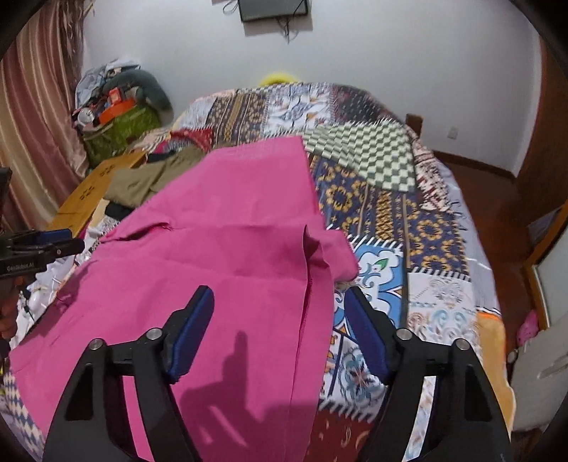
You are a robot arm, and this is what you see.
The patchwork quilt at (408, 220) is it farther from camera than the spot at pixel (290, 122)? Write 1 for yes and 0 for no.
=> 0
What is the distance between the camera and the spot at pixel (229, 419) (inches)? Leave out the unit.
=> 4.1
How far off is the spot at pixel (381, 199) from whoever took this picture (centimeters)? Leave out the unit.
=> 32.0
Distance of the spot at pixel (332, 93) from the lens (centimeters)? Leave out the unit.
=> 50.1
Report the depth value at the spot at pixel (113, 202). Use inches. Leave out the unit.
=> 16.0
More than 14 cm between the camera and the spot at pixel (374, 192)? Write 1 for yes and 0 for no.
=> 1
